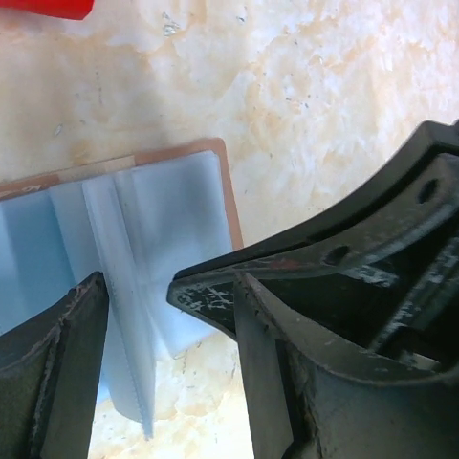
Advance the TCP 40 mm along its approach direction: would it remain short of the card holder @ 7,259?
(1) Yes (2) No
2
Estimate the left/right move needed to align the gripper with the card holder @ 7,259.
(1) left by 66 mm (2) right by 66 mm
1
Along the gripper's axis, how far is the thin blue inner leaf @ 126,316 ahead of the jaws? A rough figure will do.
9 mm
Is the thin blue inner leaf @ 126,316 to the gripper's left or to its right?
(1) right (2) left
2
